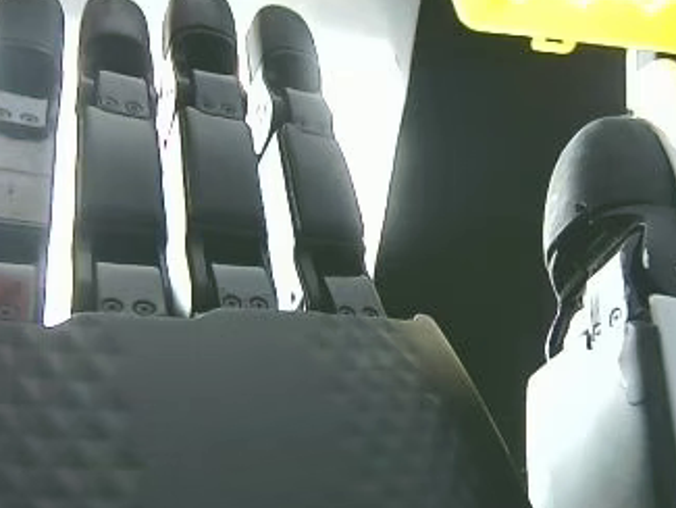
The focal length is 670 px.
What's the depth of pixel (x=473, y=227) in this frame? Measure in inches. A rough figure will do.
approximately 28 in
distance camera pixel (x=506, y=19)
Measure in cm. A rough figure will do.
approximately 49 cm
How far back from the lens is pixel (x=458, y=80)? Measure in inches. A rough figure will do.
approximately 27 in
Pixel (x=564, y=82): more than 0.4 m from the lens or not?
yes
